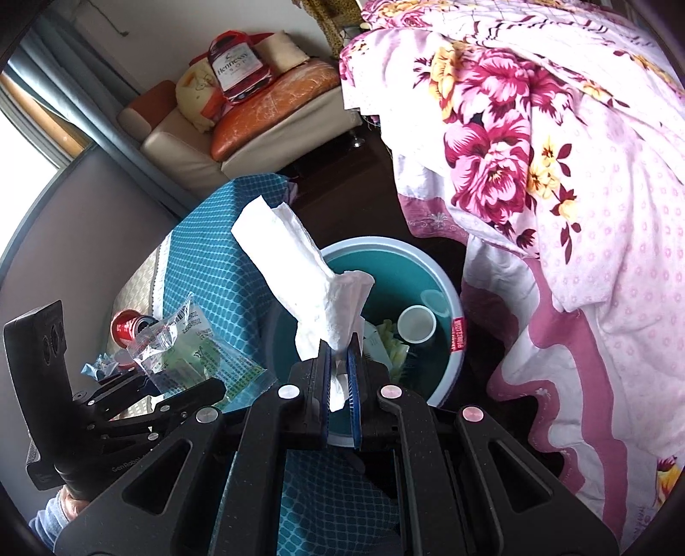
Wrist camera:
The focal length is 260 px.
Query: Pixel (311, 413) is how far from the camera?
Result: 0.072 m
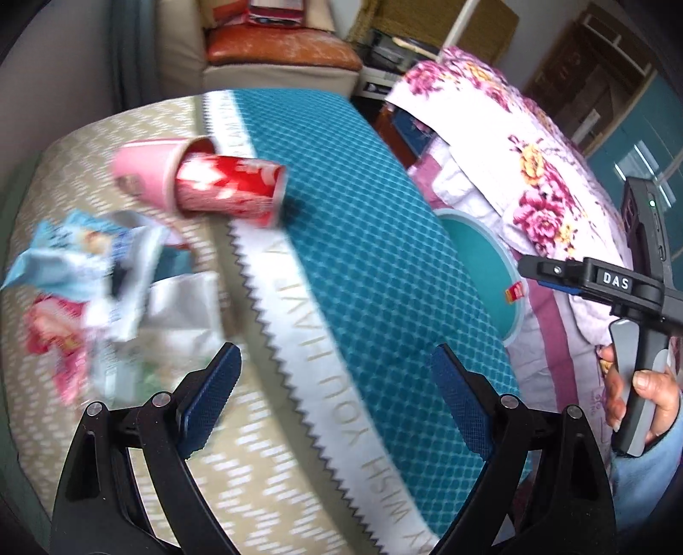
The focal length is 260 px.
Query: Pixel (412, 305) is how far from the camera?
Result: 0.223 m
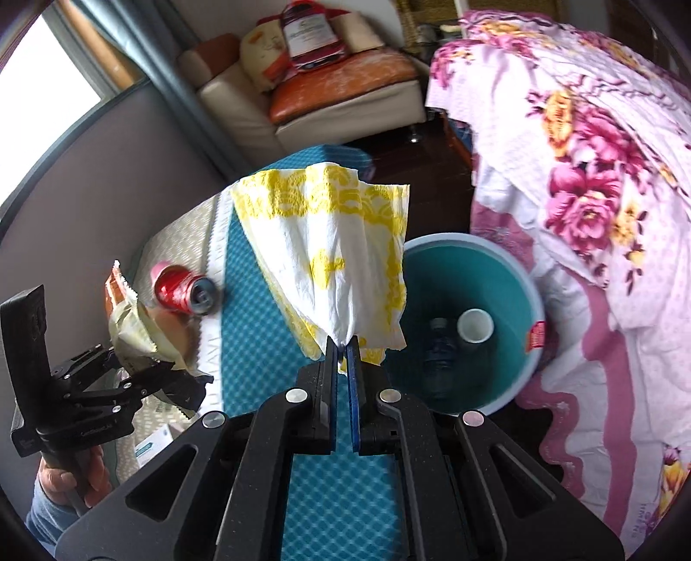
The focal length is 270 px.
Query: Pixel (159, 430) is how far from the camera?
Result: 0.247 m
